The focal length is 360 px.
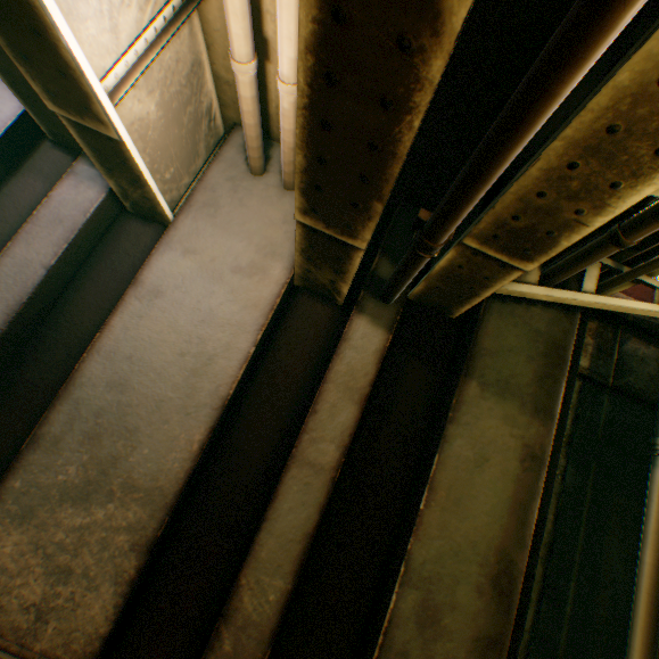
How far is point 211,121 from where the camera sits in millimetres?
4508

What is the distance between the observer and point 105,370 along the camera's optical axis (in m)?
3.81

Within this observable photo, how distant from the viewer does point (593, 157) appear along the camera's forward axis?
2.04m

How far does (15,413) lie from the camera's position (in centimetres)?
395

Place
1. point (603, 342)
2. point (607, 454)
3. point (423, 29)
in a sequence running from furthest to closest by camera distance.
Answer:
point (603, 342)
point (607, 454)
point (423, 29)

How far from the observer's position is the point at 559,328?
14.6ft

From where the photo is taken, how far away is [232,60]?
3.11 meters

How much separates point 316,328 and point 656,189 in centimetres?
331

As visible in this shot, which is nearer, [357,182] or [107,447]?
[357,182]

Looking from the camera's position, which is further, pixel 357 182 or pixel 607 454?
pixel 607 454

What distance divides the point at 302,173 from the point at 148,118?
2066 millimetres

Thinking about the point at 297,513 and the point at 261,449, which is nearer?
the point at 297,513

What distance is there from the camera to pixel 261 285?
4.22 m

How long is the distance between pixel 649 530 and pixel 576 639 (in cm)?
206

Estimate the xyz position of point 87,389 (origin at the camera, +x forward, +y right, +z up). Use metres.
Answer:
(3.75, -2.44, -0.60)

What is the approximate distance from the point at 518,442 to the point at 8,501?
510 centimetres

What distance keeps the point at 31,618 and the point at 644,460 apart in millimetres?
7239

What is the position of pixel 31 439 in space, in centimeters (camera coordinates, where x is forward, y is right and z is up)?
(359, -286, -105)

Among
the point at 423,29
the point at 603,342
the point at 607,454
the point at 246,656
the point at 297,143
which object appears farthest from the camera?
the point at 603,342

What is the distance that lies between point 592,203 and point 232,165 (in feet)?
12.8

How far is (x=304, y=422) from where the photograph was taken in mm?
3869

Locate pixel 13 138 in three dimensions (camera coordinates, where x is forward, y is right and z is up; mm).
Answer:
(4454, -3835, 2327)

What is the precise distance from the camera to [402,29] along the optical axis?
1417mm
